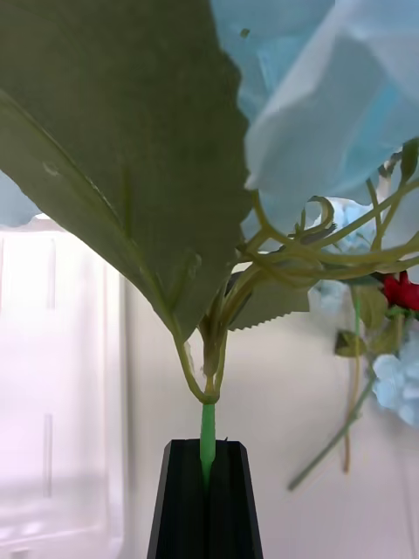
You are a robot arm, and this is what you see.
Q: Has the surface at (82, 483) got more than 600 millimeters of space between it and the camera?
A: No.
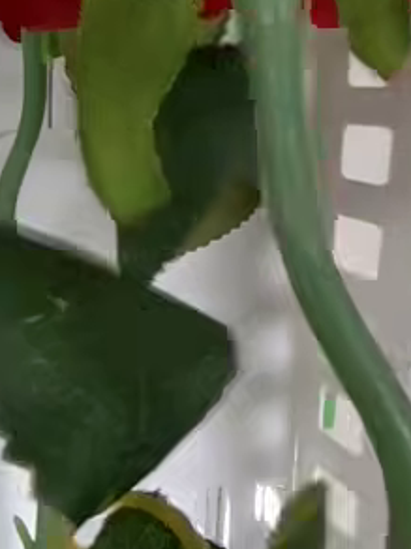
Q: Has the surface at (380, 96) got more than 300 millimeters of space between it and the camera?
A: No.
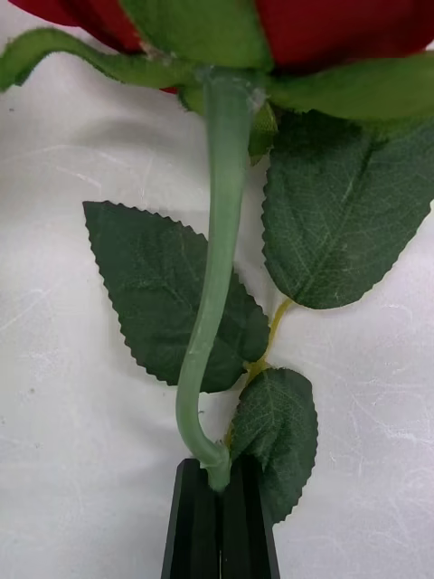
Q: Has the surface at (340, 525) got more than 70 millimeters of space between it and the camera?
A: Yes.
